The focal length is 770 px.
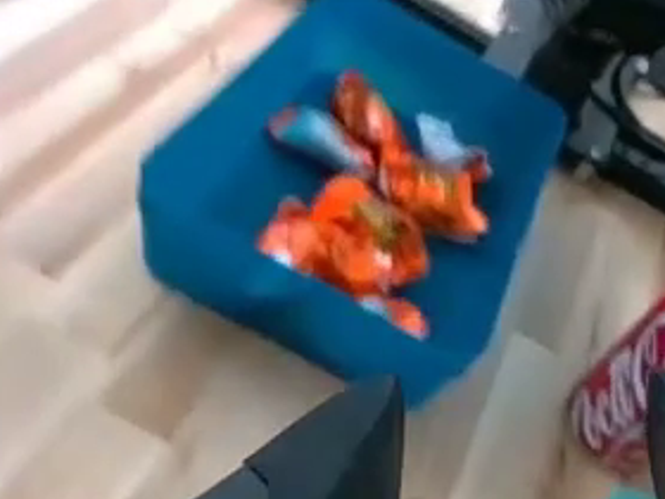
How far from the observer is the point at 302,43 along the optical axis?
0.525 metres

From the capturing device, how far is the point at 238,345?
16.12 inches

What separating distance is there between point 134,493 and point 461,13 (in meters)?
0.510

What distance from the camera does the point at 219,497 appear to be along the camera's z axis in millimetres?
70

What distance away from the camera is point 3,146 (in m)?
0.450

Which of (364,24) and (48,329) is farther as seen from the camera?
(364,24)

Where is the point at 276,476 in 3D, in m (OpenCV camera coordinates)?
(-0.005, 0.021, 0.073)

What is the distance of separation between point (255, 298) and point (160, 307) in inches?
2.08

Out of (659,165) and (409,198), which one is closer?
(409,198)

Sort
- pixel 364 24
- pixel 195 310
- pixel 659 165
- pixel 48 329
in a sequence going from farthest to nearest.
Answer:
pixel 659 165 → pixel 364 24 → pixel 195 310 → pixel 48 329

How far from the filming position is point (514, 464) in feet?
1.342

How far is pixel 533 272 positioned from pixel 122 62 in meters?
0.299

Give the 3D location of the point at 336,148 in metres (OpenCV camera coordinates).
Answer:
(0.004, -0.063, 0.495)

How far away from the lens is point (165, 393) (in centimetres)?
38.1

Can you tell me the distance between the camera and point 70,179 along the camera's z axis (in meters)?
0.448

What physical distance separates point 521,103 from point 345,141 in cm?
13.2

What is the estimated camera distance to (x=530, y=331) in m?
0.477

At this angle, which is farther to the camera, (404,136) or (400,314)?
(404,136)

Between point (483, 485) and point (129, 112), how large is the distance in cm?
30.4

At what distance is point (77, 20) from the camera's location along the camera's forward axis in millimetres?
532

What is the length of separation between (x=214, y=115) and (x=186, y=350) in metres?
0.132

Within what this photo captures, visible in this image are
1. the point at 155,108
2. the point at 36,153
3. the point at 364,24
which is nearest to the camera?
the point at 36,153

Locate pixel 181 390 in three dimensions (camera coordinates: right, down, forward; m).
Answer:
(-0.070, 0.068, 0.385)
